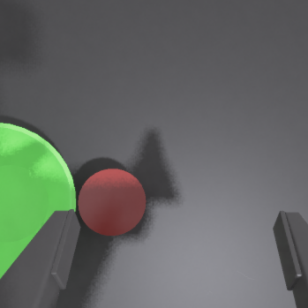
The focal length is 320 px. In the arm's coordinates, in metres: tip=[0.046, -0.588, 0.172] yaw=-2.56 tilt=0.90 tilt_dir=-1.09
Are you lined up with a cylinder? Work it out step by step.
Cylinder: at (111, 202)
Where the gripper would land if lowered straight down: (152, 205)
Offset right in the image ≈ -0.030 m
Offset up in the image ≈ 0.003 m
Image right, in the arm's axes = (cos(yaw), sin(yaw)) = (cos(-2.56), sin(-2.56)) = (-0.836, -0.549)
Image up, in the arm's axes = (-sin(yaw), cos(yaw)) = (0.549, -0.836)
Move = offset right × image right + offset up × image up = -0.030 × (-0.836, -0.549) + 0.003 × (0.549, -0.836) = (0.027, 0.014) m
Goal = tip + move = (0.046, -0.588) + (0.027, 0.014) = (0.073, -0.574) m
Length of the move = √(0.027² + 0.014²) = 0.030 m
Lined up (within 0.02 m)? 0.030 ≥ 0.02, so no
